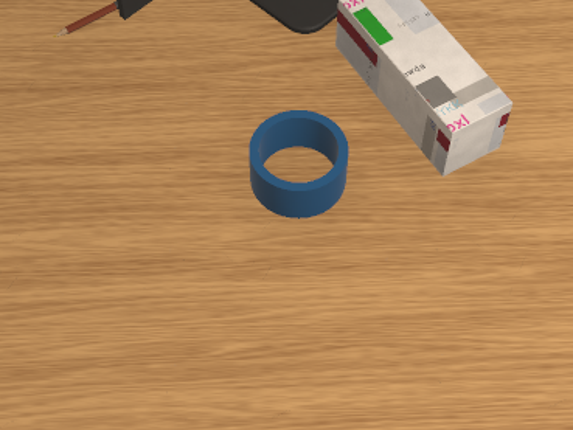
Query: i need the depth for the box located at (421, 73)
Result: 102.7 centimetres
Query: In terms of depth, which comes first from the camera: pixel (503, 269) or pixel (87, 24)?
Result: pixel (503, 269)
Query: I'd like the distance from the camera to pixel (449, 173).
Result: 105.3 centimetres
Query: Estimate the distance between the camera and pixel (288, 190).
Result: 98.6 centimetres
Query: What's the depth to pixel (440, 38)?
Result: 105.1 centimetres
Query: What's the camera depth reading for pixel (455, 156)?
Result: 103.1 centimetres
Query: What's the distance from my viewpoint to pixel (184, 5)?
Result: 117.3 centimetres
Query: What's the as-the-crow-flies distance from the box located at (421, 73) to pixel (455, 156)?
Result: 8.6 centimetres
